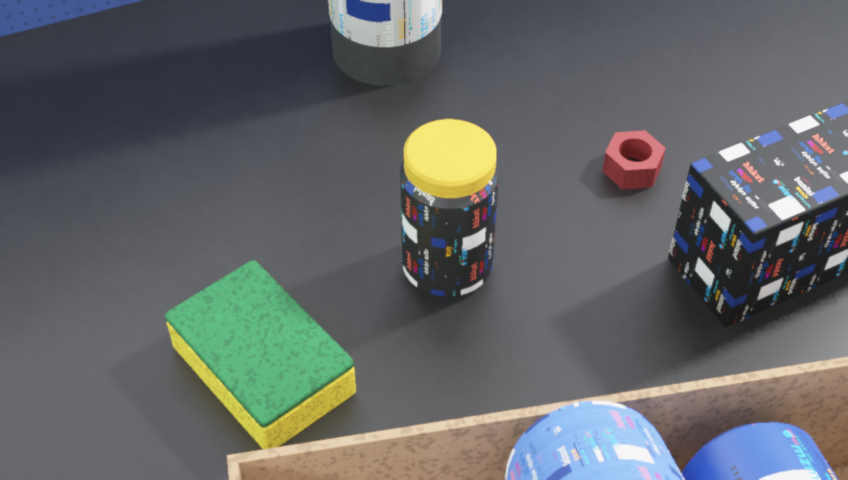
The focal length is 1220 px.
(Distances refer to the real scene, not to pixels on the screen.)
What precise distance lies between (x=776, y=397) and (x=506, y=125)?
13.75 inches

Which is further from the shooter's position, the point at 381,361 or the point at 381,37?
the point at 381,37

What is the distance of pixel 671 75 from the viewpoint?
967 millimetres

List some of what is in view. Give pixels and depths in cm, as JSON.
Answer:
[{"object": "jar", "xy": [448, 207], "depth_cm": 74.9}, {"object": "sponge", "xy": [261, 354], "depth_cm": 75.0}]

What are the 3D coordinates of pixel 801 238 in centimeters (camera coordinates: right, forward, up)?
(23.8, 76.6, 0.1)

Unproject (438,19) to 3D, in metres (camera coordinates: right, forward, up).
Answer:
(0.011, 0.947, 0.172)

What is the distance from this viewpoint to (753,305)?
802 mm

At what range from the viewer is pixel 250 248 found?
0.85 m

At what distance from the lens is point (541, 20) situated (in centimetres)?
101.1

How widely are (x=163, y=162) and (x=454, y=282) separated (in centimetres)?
25.2

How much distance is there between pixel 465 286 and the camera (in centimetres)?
81.2

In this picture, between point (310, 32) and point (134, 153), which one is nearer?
point (134, 153)

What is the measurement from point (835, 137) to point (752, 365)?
0.16 metres

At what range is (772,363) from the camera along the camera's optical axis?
2.586ft

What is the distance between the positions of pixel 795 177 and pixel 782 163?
0.01 meters

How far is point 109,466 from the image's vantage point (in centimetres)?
74.0

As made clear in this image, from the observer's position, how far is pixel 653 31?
3.288ft

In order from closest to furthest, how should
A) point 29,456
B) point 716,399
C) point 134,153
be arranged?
point 716,399, point 29,456, point 134,153
